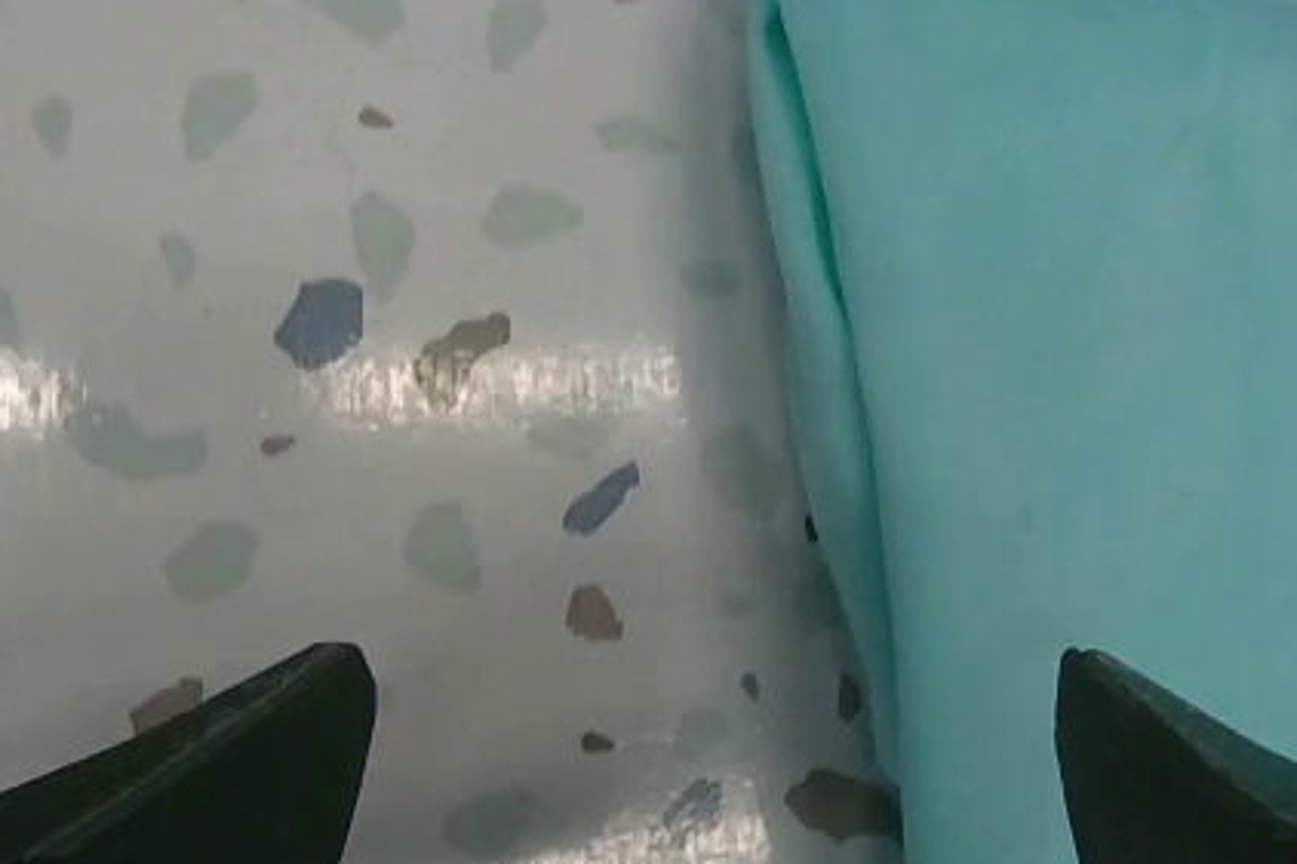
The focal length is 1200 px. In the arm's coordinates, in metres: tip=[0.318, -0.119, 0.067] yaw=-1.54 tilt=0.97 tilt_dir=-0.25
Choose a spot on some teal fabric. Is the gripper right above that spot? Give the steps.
Teal fabric: pixel (1264, 327)
Where the gripper would land: (588, 645)
Error right in the picture ≈ 0.129 m
Error up in the picture ≈ 0.061 m
Picture right, in the arm's axes = (cos(yaw), sin(yaw)) = (cos(-1.54), sin(-1.54)) = (0.031, -1.000)
Picture up, in the arm's axes = (-sin(yaw), cos(yaw)) = (1.000, 0.031)
Move = error right × picture right + error up × picture up = 0.129 × (0.031, -1.000) + 0.061 × (1.000, 0.031) = (0.065, -0.127) m
New position = tip + move = (0.318, -0.119) + (0.065, -0.127) = (0.383, -0.246) m
Length of the move = √(0.065² + (-0.127)²) = 0.143 m
Lined up (within 0.02 m)? 0.143 ≥ 0.02, so no
